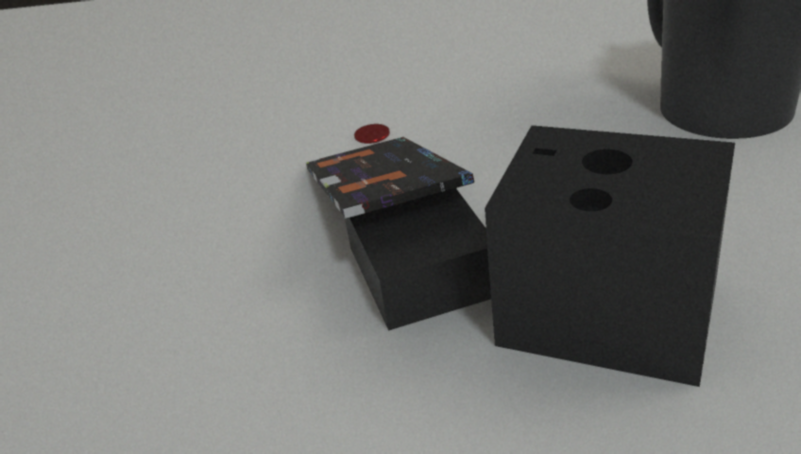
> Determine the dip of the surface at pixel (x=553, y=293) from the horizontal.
90 degrees
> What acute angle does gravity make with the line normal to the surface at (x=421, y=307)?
90 degrees
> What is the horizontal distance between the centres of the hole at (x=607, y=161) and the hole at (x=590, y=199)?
0.03 m
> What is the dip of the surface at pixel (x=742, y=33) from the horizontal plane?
89 degrees
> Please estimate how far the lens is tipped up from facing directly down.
55 degrees
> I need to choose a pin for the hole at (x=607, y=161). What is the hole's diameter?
0.02 m
